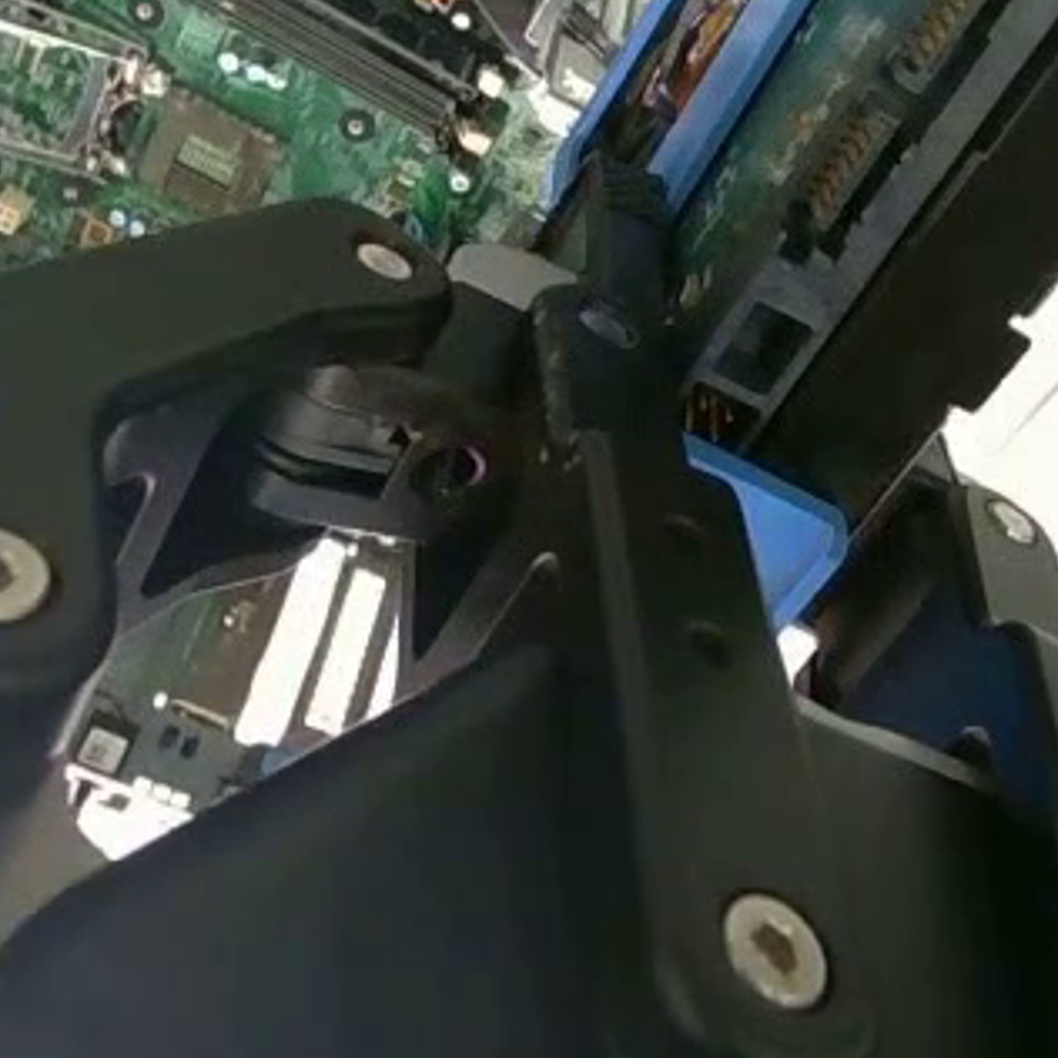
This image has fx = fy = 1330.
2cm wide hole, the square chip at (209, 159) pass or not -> no
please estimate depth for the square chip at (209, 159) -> 45.0cm
